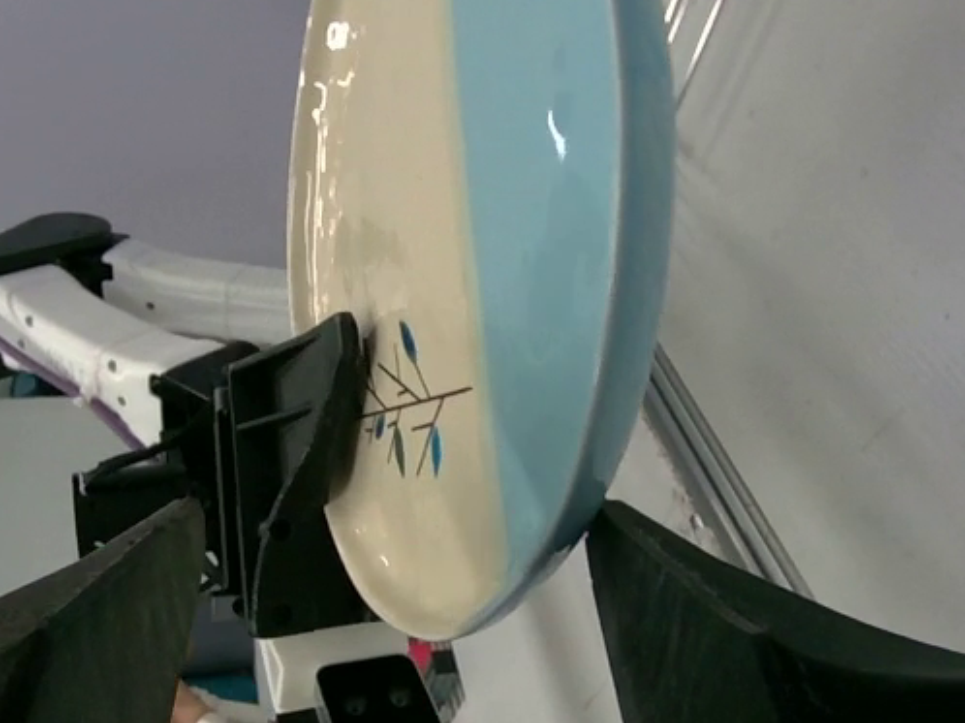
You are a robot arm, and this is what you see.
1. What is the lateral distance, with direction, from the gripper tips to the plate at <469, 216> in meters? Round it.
Right by 0.02 m.
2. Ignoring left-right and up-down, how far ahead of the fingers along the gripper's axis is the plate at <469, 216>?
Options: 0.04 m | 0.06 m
0.06 m
